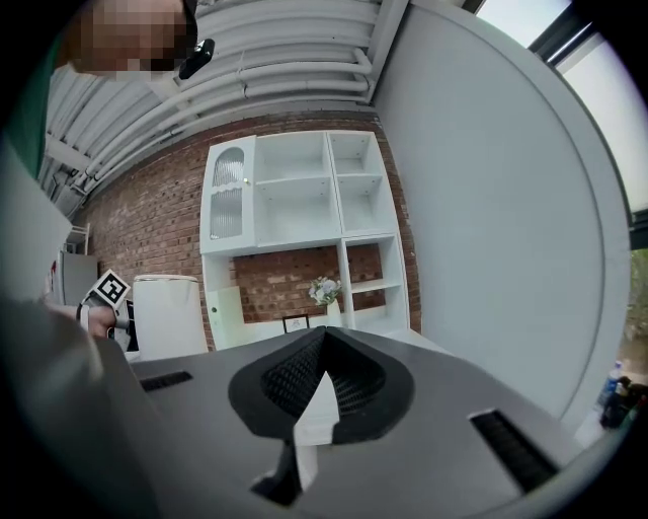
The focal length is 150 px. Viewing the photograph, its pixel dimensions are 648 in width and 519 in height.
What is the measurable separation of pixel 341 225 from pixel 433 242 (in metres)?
0.649

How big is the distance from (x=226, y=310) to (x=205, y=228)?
0.432 meters

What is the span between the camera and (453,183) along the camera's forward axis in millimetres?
651

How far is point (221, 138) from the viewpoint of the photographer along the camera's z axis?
1.065m

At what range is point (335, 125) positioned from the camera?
3.737 ft

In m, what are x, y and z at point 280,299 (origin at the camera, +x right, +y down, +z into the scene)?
(-0.292, 0.293, 0.980)

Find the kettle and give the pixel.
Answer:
(168, 315)

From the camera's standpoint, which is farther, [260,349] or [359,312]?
[359,312]

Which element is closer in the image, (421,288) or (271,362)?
(271,362)

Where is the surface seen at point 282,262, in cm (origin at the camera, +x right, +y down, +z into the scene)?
(-27.8, 4.3, 99.9)

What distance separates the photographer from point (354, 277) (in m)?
1.015

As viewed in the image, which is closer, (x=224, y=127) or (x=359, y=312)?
(x=359, y=312)

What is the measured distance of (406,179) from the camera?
40.87 inches

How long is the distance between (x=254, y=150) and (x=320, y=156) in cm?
46.3

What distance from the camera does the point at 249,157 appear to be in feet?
2.290

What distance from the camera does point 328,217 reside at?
0.967m

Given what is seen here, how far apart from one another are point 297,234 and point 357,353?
91.2cm

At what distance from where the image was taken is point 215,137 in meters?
1.064
